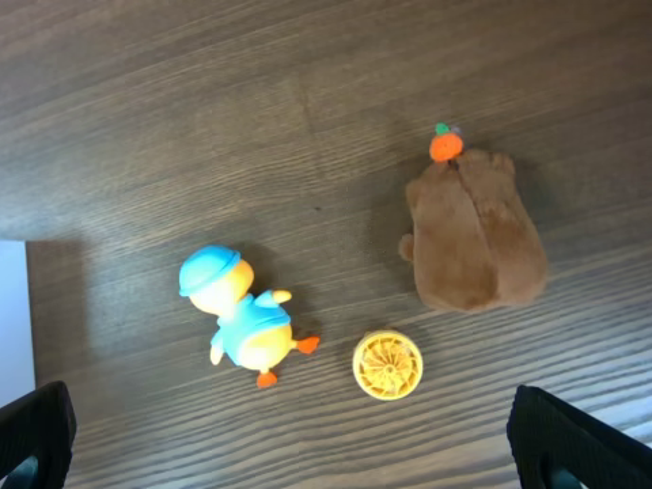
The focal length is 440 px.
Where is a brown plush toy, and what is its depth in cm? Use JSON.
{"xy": [472, 249], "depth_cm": 26.6}
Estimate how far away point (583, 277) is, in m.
0.337
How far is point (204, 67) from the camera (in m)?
0.376
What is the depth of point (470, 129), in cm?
35.1
